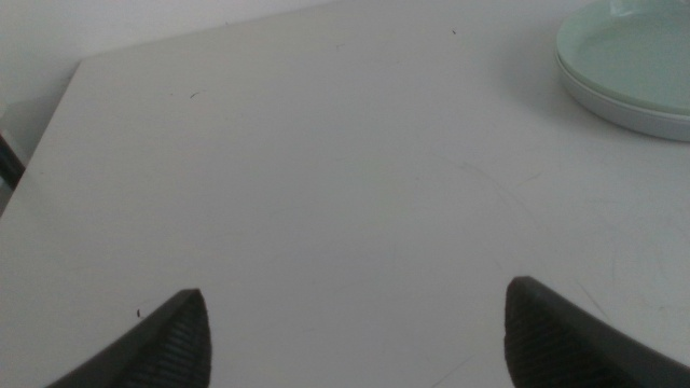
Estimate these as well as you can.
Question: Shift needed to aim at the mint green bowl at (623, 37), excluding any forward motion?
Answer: Right by 9.3 inches and up by 1.6 inches.

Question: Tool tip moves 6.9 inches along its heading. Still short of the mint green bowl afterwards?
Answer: Yes.

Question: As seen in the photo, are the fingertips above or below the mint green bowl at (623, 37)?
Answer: Below.

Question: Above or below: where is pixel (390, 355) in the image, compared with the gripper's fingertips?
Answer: Below.

